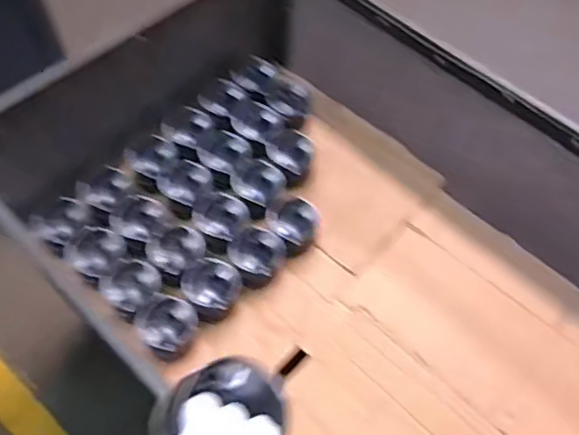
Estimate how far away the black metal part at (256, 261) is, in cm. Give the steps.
Edges: (279, 238), (243, 284)
Physical size ≈ 10.7 cm
Size in the image = √((279 − 243)² + (284 − 238)²) = 58 px
Focal length ≈ 580 px
Depth = focal length × physical size ÷ size in the image = 580 × 10.7 ÷ 58 = 107.0 cm
